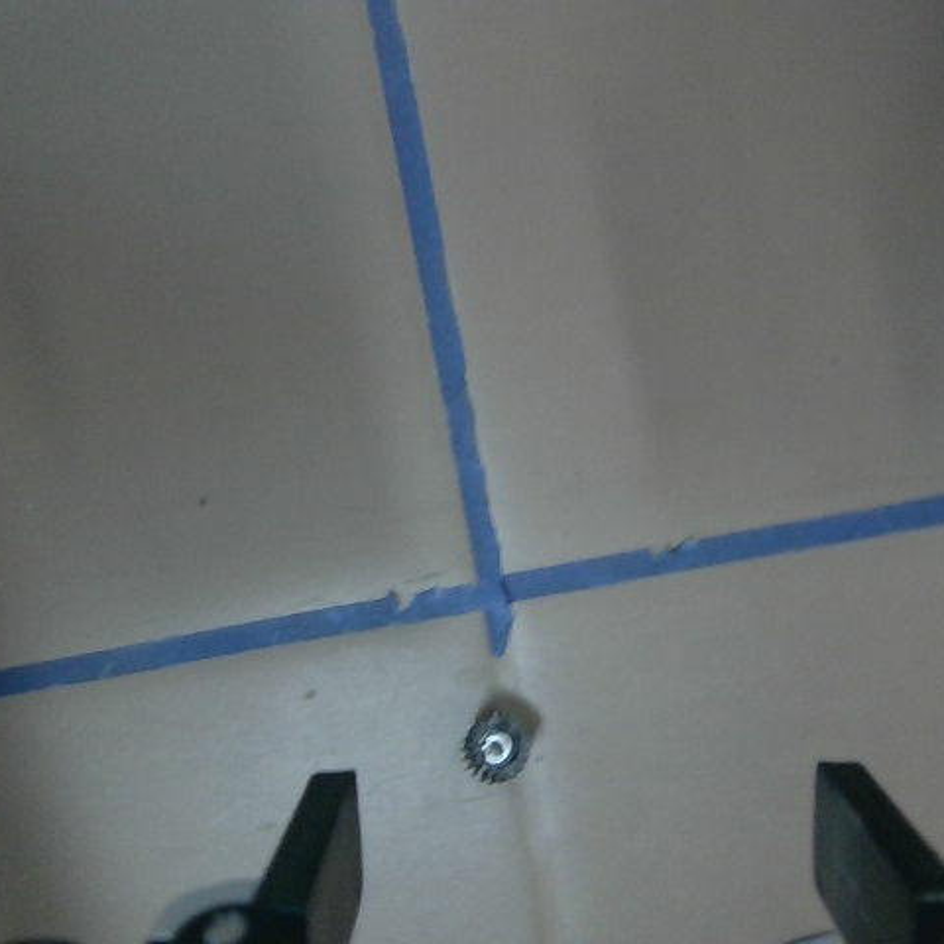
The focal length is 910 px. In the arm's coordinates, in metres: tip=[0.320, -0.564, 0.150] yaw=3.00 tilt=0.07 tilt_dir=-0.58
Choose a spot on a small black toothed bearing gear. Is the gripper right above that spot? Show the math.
Small black toothed bearing gear: at (496, 746)
Going straight down, the gripper lands at: (581, 614)
Gap right in the image ~ -0.030 m
Gap up in the image ~ -0.048 m
Image right, in the arm's axes = (cos(yaw), sin(yaw)) = (cos(3.00), sin(3.00)) = (-0.990, 0.141)
Image up, in the arm's axes = (-sin(yaw), cos(yaw)) = (-0.141, -0.990)
Move = gap right * image right + gap up * image up = -0.030 * (-0.990, 0.141) + (-0.048) * (-0.141, -0.990) = (0.036, 0.043) m
Goal = tip + move = (0.320, -0.564) + (0.036, 0.043) = (0.356, -0.521) m
Length of the move = sqrt(0.036**2 + 0.043**2) = 0.056 m
Lined up (within 0.02 m)? 0.056 >= 0.02, so no
